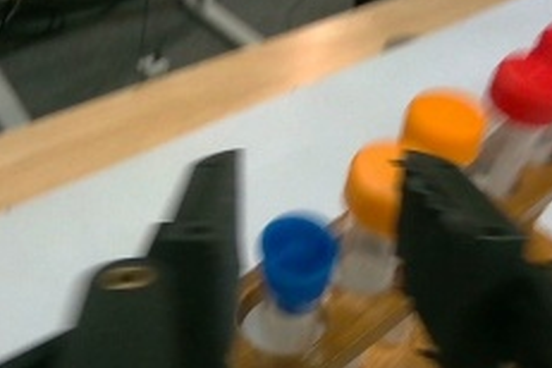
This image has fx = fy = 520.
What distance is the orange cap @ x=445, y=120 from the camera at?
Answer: roughly 13.4 cm
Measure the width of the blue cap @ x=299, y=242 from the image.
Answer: roughly 1.4 cm
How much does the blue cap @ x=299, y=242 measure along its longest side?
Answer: roughly 2.0 cm
